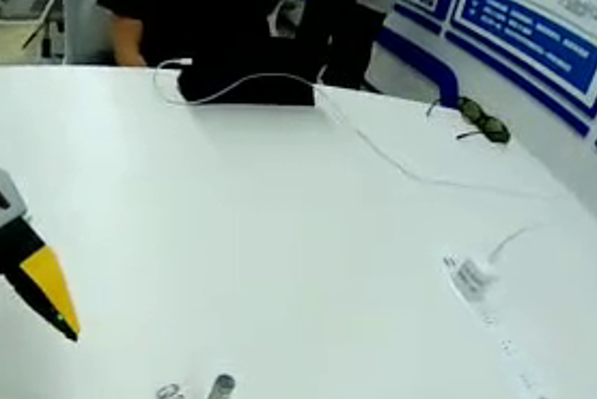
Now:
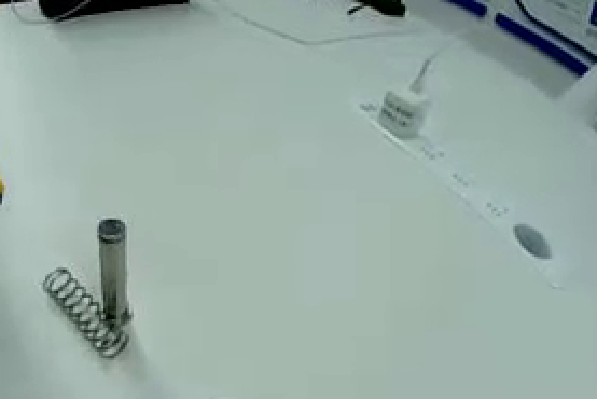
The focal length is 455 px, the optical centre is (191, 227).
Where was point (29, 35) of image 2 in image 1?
[161, 114]
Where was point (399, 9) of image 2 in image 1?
[505, 137]
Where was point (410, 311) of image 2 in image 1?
out of view
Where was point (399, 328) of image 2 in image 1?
out of view
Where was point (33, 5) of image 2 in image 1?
[173, 79]
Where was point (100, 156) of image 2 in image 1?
[216, 277]
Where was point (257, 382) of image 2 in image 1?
out of view
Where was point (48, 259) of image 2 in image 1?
[163, 367]
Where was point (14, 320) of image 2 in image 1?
out of view
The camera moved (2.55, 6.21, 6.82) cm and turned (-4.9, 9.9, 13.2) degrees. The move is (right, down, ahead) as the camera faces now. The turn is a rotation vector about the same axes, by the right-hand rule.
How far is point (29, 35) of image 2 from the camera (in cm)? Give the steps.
Same point in image 1: (161, 114)
Lens distortion: too large to triangulate
Depth ≈ 50.0 cm
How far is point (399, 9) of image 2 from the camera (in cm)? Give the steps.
Same point in image 1: (505, 137)
Lens distortion: too large to triangulate
Depth ≈ 82.8 cm
